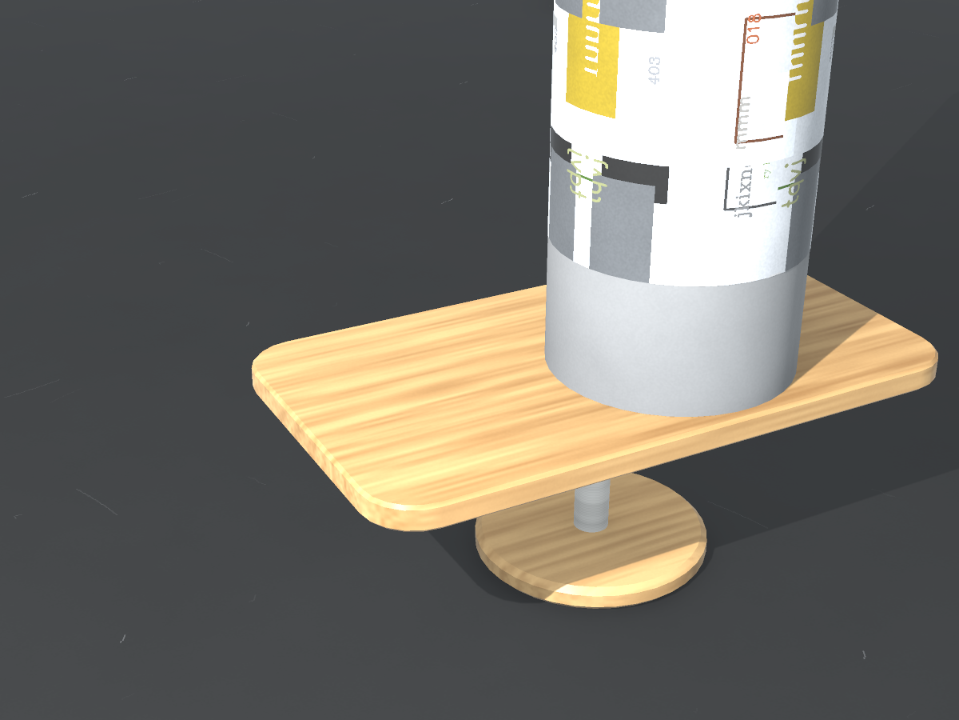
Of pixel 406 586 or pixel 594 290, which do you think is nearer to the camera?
pixel 594 290

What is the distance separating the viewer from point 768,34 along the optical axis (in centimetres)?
36.9

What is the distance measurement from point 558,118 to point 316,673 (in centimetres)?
17.1

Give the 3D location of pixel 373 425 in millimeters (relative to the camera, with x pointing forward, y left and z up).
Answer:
(410, 29, -18)

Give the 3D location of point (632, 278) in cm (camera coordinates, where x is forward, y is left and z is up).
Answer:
(40.0, -4.1, 2.2)

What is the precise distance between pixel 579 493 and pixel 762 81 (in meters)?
0.15

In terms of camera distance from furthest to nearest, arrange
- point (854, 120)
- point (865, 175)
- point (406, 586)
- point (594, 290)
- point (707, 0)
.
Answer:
point (854, 120) → point (865, 175) → point (406, 586) → point (594, 290) → point (707, 0)

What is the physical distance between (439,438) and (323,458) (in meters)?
0.03

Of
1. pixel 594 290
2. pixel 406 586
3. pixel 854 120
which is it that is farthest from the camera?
pixel 854 120

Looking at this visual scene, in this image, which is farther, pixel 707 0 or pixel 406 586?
pixel 406 586

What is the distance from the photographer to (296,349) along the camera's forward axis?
45.2 cm

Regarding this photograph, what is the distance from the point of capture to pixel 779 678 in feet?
1.38

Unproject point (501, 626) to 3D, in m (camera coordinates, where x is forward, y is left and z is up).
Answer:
(0.442, -0.007, -0.080)

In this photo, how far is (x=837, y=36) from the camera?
1068 mm

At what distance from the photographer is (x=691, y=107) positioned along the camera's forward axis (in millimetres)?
375

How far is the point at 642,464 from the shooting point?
0.40 meters

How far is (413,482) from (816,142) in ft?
0.47

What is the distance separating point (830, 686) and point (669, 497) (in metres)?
0.10

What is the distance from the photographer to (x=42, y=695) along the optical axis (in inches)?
16.24

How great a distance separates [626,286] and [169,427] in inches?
8.59

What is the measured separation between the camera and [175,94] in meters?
0.93

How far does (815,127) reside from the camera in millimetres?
395
